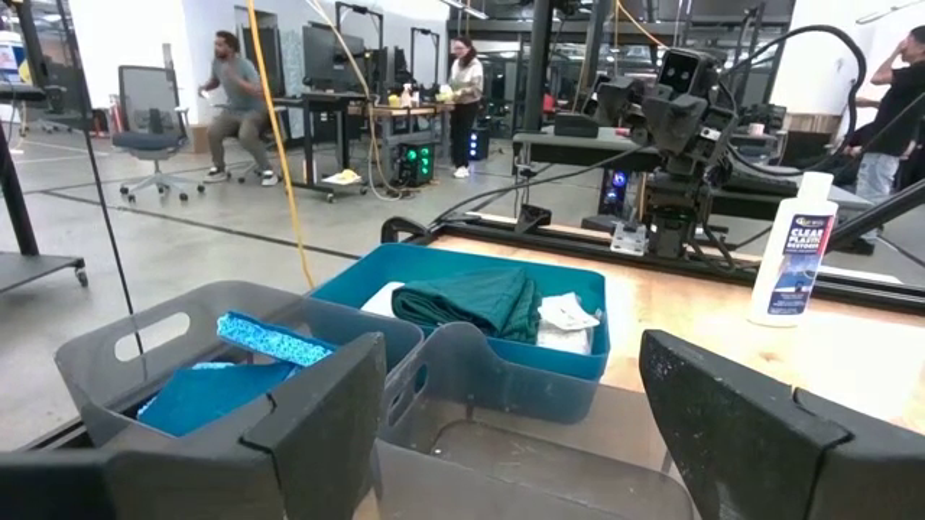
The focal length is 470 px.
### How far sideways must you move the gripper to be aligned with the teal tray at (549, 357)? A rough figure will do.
right: 5 cm

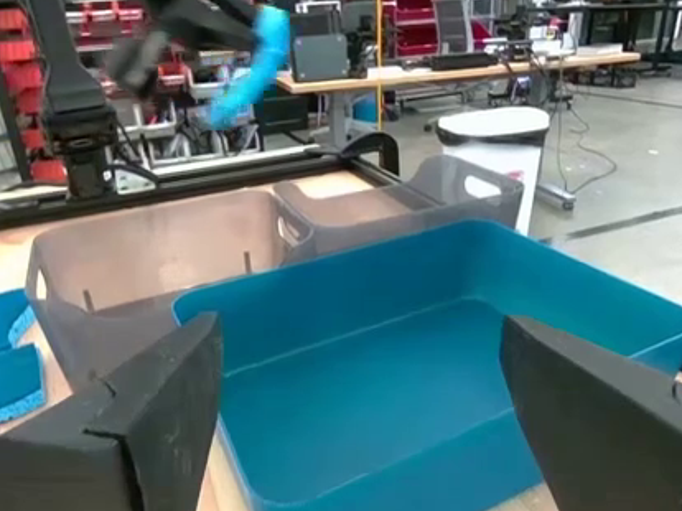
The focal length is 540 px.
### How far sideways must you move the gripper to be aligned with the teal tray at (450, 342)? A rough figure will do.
right: 9 cm

